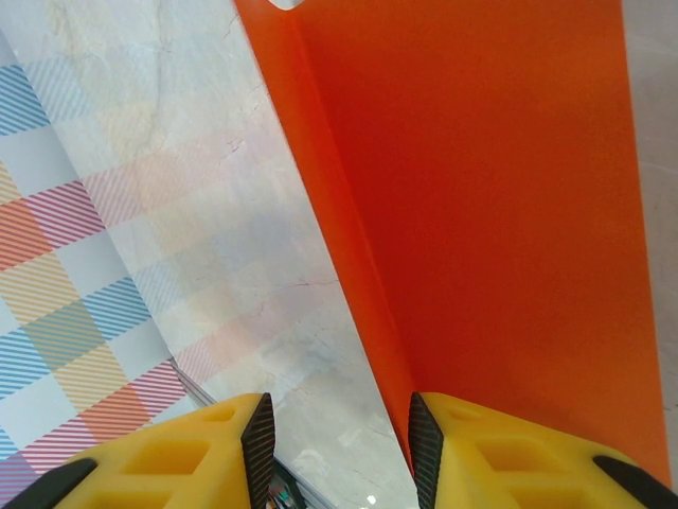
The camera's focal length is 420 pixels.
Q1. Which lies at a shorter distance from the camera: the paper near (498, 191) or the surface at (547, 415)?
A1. the paper near (498, 191)

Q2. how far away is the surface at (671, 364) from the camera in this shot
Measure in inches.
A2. 4.0 in

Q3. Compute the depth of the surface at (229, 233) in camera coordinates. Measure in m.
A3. 0.276 m

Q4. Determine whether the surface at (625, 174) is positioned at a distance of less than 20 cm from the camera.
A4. yep

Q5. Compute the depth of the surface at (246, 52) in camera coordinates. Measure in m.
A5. 0.173 m

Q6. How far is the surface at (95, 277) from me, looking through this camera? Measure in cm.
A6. 69.0 cm

